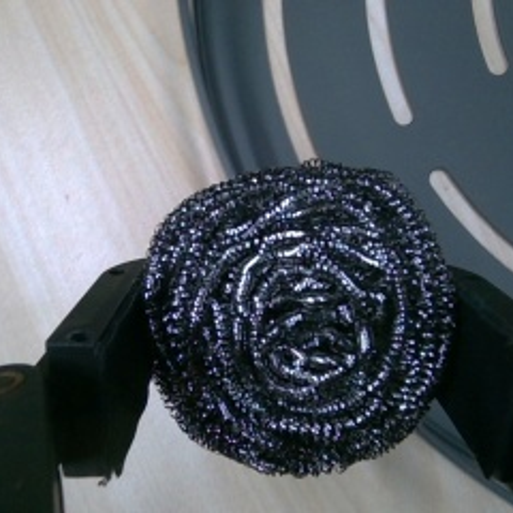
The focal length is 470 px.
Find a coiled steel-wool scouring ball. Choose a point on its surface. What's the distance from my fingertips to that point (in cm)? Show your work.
Where the fingertips would meet: pixel (277, 283), depth: about 11.2 cm
Coiled steel-wool scouring ball: pixel (300, 289), depth: about 6.5 cm
Forward = object depth - fingertip depth = 6.5 - 11.2 = -4.7 cm
Right of the fingertips: about 0.0 cm
Down from the fingertips: about -0.2 cm
Total distance = sqrt(forward^2 + right^2 + down^2) = sqrt((-4.7)^2 + 0.0^2 + (-0.2)^2) = 4.7 cm
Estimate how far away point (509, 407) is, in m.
0.065
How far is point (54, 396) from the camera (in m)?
0.065
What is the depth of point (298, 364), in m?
0.066
